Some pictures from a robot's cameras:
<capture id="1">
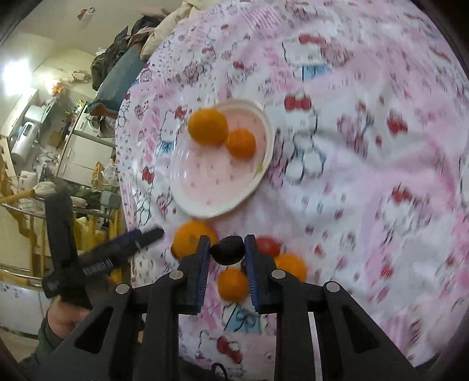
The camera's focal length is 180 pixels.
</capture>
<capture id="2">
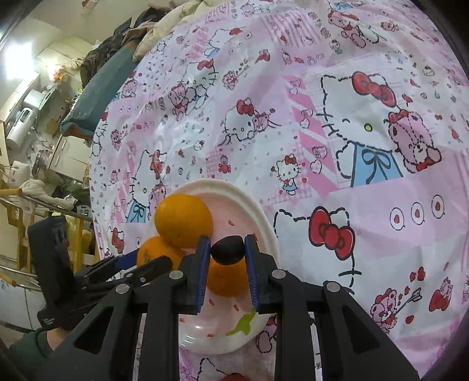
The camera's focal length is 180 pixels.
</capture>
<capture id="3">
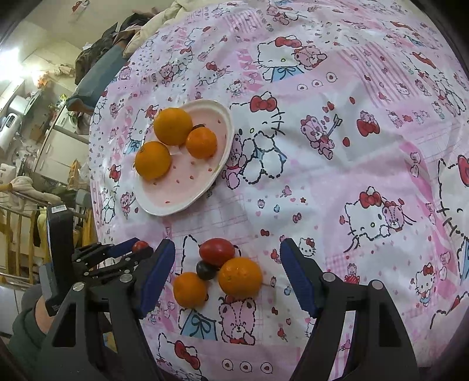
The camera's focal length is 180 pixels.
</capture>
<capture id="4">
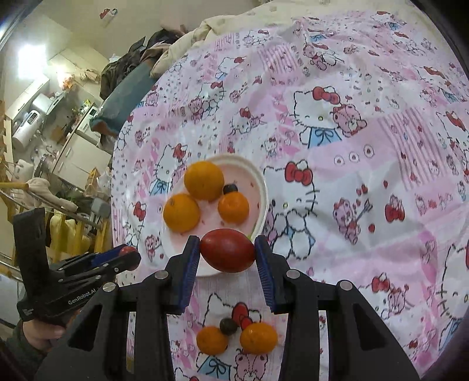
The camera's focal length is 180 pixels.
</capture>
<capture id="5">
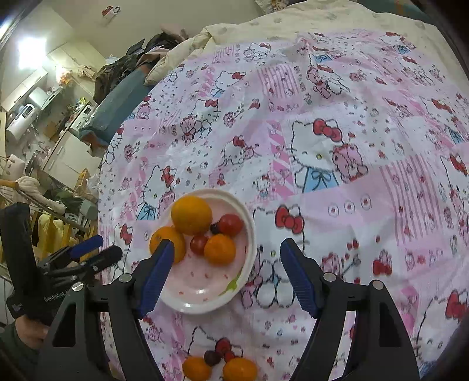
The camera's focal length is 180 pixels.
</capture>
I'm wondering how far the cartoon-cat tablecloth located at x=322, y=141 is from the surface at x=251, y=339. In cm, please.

29.5cm

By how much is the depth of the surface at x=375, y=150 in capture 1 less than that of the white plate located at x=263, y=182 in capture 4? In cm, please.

9.2cm

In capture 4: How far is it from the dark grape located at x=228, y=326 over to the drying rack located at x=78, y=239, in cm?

169.7cm

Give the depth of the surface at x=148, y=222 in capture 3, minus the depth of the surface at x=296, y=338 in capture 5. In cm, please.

12.2cm

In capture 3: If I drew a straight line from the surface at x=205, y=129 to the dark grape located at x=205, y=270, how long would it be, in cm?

17.8cm

